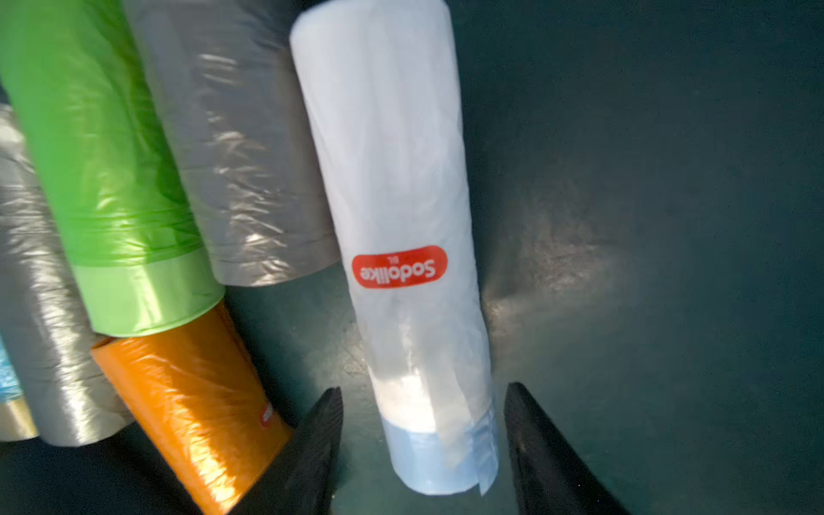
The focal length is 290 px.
Cutting away the image from the top down, is the grey roll near (213, 47) gone before the orange roll near (181, 374)? -> Yes
In the horizontal range covered by the white roll near (373, 50) and the orange roll near (181, 374), is the orange roll near (181, 374) at the right or left end? -> Left
Turning the photo upside down by spinning it 180 degrees, on which side would the orange roll near (181, 374) appear, right or left? -> Right
From the camera's view, to catch the white roll near (373, 50) before it topples sideways into the green roll near (75, 86), put the support on its right or left side? -> Left
If the centre marker had to be moved to sit on the grey roll near (213, 47), should the marker go right or left? -> Left
